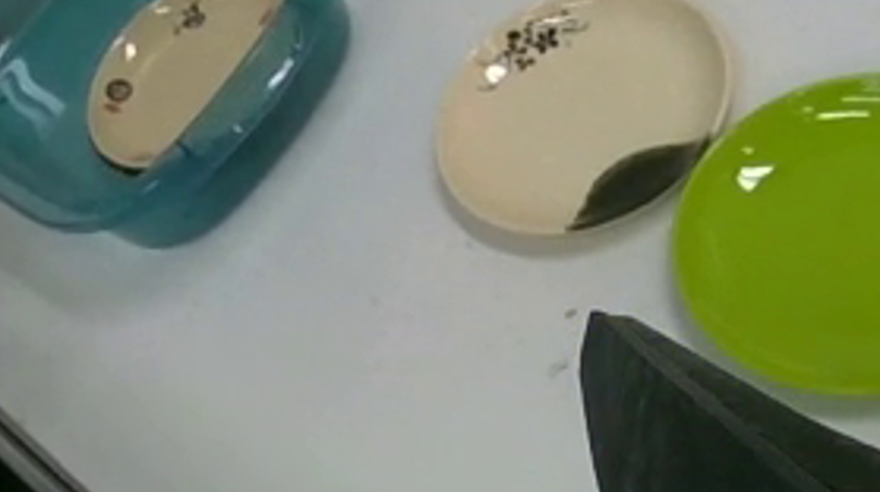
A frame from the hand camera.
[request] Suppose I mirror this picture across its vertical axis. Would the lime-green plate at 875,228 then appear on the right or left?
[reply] left
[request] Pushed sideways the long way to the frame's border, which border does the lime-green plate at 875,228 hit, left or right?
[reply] left
